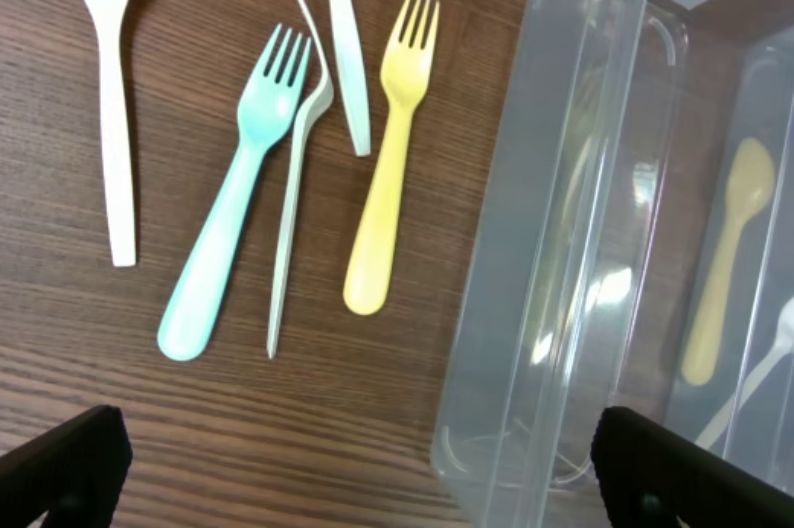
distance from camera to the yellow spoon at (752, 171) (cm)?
30.8
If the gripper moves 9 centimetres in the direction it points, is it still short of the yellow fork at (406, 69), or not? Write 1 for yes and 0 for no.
1
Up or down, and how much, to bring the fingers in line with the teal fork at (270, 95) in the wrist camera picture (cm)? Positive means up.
+3.8
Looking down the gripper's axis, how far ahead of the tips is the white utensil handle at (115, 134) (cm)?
14.5
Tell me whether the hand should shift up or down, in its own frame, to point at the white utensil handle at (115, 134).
up
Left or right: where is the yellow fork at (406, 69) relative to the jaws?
right
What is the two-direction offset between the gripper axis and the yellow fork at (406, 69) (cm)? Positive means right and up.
[+2.1, +4.7]
